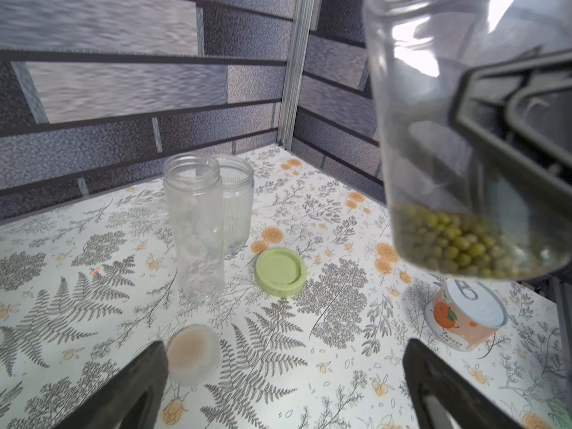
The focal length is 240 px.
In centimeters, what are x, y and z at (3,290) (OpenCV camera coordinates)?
(-33.9, 8.6, 28.4)

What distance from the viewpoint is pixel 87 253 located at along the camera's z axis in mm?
344

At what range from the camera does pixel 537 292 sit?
1.598 ft

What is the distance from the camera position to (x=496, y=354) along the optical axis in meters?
0.339

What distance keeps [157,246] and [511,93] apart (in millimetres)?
413

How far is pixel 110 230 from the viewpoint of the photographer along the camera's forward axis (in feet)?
1.251

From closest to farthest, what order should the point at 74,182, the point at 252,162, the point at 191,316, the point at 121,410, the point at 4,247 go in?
1. the point at 121,410
2. the point at 191,316
3. the point at 4,247
4. the point at 74,182
5. the point at 252,162

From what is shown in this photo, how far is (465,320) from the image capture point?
30.8 centimetres

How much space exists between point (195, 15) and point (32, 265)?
18.80 inches

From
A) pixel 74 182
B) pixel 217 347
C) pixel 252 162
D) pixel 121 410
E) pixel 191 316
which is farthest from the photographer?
pixel 252 162

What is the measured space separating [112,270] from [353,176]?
60.7cm

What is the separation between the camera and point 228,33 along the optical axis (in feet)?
1.724

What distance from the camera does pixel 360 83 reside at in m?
0.603

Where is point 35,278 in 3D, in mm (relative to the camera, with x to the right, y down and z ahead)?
(-320, 77, 303)

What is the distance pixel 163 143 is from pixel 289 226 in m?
0.332

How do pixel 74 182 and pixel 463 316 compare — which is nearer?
pixel 463 316

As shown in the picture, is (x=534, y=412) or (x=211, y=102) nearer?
(x=534, y=412)

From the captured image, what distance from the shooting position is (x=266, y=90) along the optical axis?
2.236 feet

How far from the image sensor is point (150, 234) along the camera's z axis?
391 mm

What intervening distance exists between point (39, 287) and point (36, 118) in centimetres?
24.5

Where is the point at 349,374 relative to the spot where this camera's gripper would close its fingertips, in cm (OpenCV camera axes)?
(7.6, 12.7, 19.0)

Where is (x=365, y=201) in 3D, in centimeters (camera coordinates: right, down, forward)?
(19.4, -2.9, 58.7)

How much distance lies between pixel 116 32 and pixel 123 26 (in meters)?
0.016

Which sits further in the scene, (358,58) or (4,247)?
(358,58)

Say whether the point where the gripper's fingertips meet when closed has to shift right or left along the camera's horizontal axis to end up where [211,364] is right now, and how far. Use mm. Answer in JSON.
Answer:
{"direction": "left", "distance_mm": 81}

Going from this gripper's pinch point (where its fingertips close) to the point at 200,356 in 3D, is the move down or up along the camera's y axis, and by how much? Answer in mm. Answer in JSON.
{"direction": "down", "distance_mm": 100}

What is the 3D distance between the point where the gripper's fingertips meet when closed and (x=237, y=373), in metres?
0.211
